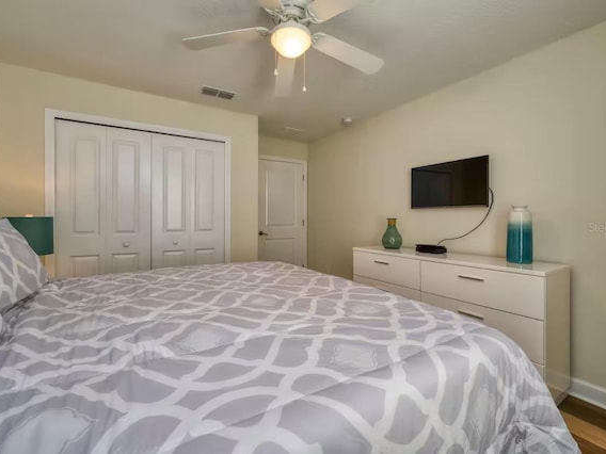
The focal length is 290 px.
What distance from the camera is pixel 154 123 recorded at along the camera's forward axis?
112 inches

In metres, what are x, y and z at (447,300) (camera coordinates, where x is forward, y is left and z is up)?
(2.13, -1.06, -0.54)

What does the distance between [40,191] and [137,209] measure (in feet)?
2.37

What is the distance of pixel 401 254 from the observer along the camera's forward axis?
8.24ft

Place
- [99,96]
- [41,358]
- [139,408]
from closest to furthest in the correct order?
[139,408] → [41,358] → [99,96]

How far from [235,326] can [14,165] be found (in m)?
2.62

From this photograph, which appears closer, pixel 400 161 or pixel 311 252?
pixel 400 161

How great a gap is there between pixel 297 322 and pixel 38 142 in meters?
2.77

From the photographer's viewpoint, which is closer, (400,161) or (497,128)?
(497,128)

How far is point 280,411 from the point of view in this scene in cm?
58

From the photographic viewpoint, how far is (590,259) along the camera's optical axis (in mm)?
1814

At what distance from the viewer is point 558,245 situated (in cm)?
195

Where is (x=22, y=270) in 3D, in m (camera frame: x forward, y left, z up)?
(1.24, 1.22, -0.19)

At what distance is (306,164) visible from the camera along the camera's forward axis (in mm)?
4493

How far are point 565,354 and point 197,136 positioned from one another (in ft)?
11.5

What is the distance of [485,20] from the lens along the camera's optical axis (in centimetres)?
174

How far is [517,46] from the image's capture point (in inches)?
78.6

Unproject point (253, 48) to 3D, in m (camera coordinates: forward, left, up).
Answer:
(2.06, 0.36, 1.27)

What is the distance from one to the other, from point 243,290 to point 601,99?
2411 millimetres

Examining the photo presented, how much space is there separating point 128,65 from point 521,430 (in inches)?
124

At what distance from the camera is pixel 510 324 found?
1.77 meters

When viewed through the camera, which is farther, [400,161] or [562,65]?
[400,161]

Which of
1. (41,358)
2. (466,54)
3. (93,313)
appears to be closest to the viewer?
(41,358)
